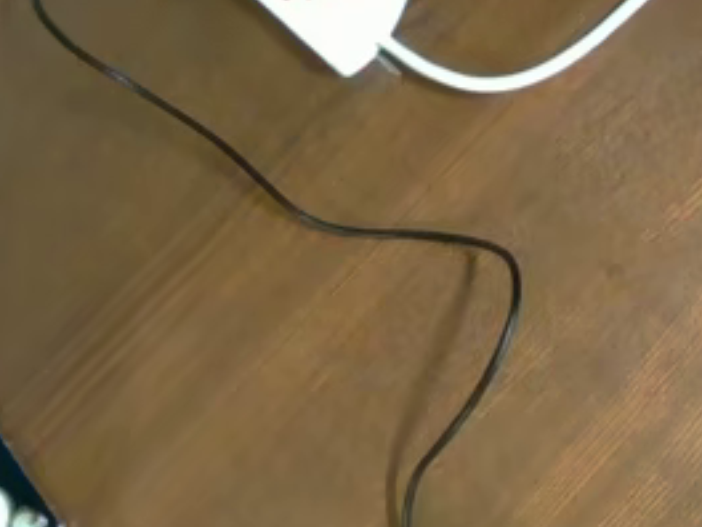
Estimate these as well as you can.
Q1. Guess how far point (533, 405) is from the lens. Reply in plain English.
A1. The camera is separated from point (533, 405) by 45.6 centimeters.

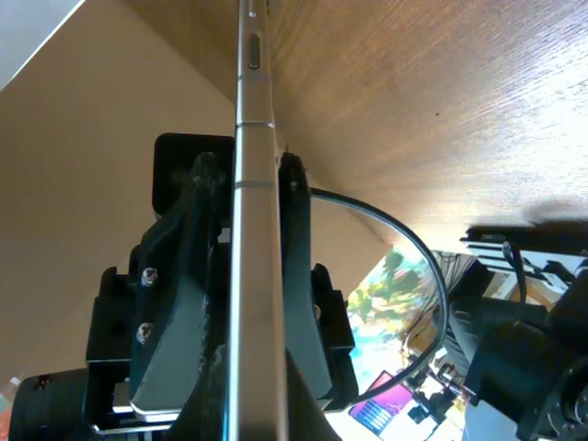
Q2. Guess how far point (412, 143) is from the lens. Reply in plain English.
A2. The camera is separated from point (412, 143) by 45.5 centimeters.

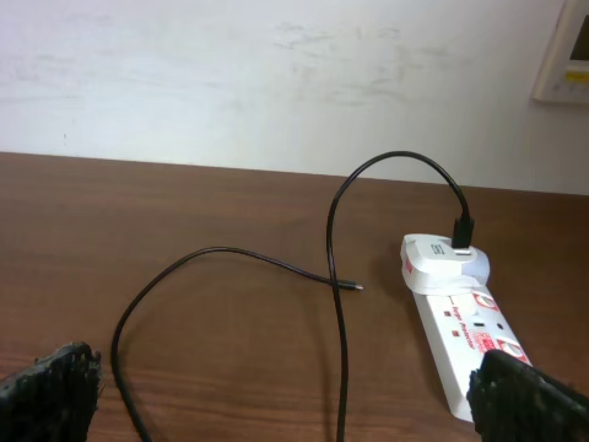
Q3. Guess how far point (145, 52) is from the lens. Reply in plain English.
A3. The camera is separated from point (145, 52) by 53.9 centimeters.

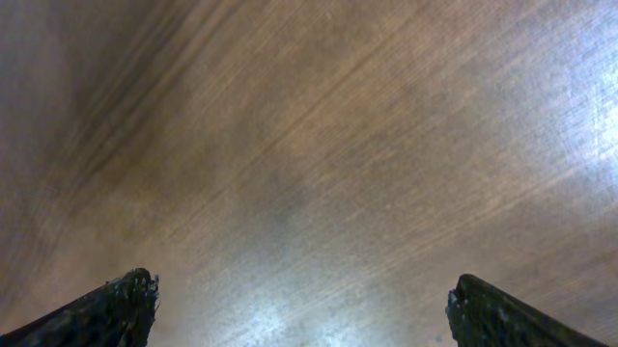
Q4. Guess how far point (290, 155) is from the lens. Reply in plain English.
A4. The camera is separated from point (290, 155) by 19.0 centimeters.

